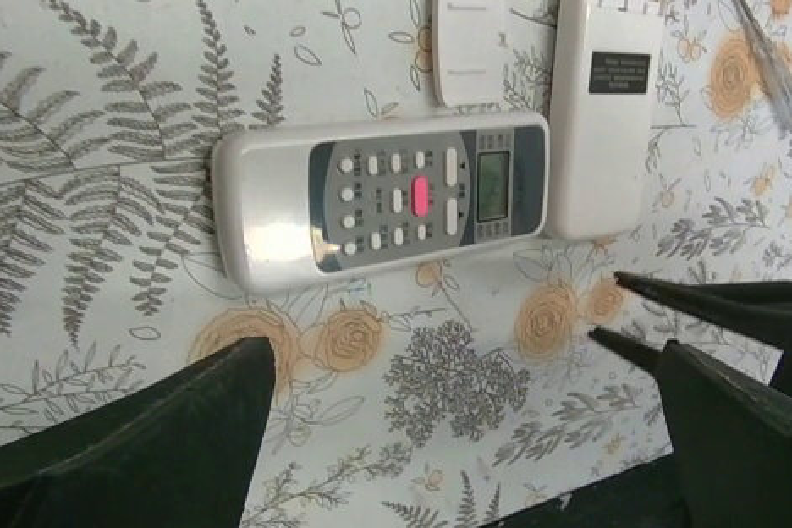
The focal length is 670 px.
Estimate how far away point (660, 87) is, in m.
0.328
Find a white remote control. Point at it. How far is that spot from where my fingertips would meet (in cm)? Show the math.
Where the fingertips would meet: at (466, 357), depth: about 14.9 cm
White remote control: at (319, 203), depth: about 22.0 cm
Forward = object depth - fingertip depth = 22.0 - 14.9 = 7.1 cm
Right of the fingertips: about -4.9 cm
Down from the fingertips: about -4.2 cm
Straight-line distance = sqrt(forward^2 + right^2 + down^2) = sqrt(7.1^2 + (-4.9)^2 + (-4.2)^2) = 9.6 cm
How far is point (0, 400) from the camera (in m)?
0.195
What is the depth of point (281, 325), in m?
0.243
